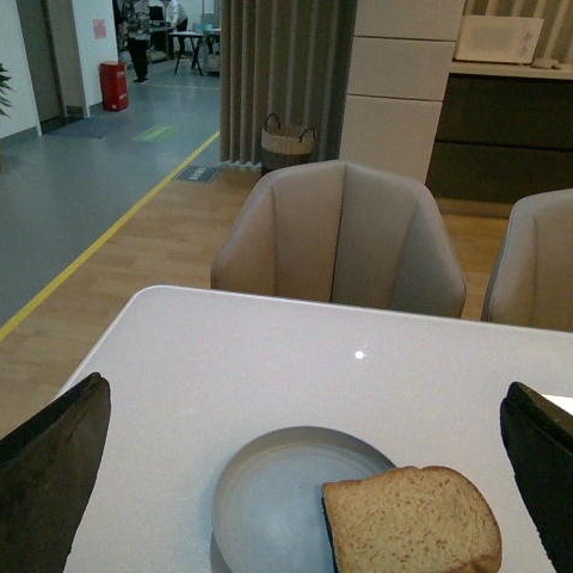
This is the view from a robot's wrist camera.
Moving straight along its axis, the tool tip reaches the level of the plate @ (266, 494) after 23.6 cm.
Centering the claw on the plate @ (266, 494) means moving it 0.1 cm left and 34.7 cm down.
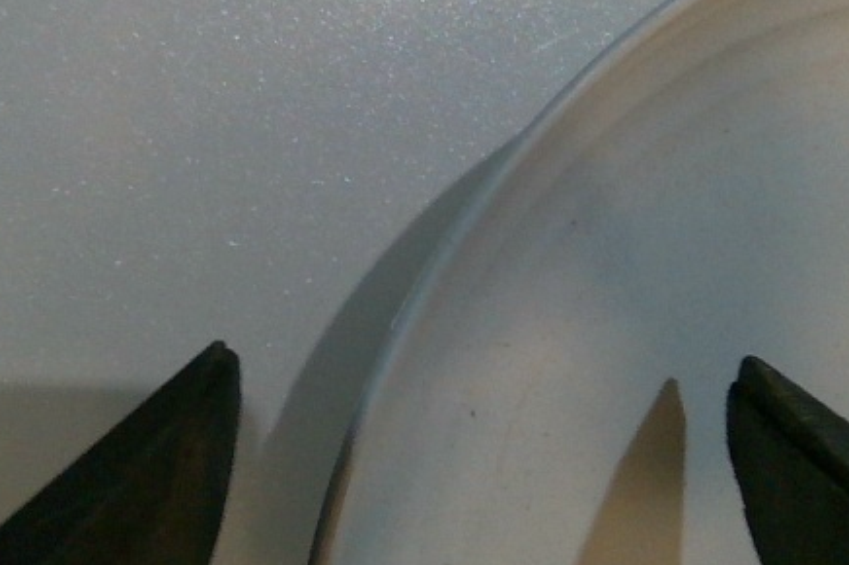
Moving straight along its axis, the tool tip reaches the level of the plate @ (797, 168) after 2.4 cm.
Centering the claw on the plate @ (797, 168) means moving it 4.8 cm right and 1.9 cm up.
